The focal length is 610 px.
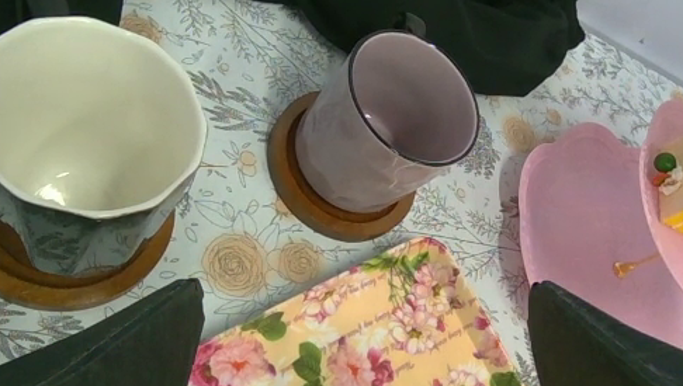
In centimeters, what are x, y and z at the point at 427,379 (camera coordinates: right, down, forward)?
(5.6, 12.0, 38.1)

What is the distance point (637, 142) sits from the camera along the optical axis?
23.91 inches

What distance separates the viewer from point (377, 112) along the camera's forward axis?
41.0 centimetres

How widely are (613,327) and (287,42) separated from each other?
0.375 metres

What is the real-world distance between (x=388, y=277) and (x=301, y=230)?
67 mm

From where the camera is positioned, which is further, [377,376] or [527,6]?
[527,6]

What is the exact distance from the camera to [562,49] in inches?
21.61

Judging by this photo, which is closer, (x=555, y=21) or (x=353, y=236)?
(x=353, y=236)

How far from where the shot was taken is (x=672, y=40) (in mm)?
685

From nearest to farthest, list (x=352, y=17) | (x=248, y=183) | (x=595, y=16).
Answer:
(x=248, y=183)
(x=352, y=17)
(x=595, y=16)

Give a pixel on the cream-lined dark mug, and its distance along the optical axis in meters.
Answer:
(79, 141), 0.304 meters

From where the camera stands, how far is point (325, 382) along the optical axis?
349 millimetres

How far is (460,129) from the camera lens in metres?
0.365

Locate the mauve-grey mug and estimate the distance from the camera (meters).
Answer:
(395, 120), 0.410 meters

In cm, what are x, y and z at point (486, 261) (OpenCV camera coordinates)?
(11.0, 5.2, 44.9)

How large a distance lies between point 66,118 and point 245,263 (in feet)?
0.416

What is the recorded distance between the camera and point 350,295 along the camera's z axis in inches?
15.01

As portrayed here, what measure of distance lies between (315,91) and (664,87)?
461 millimetres

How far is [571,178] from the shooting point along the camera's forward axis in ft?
1.742
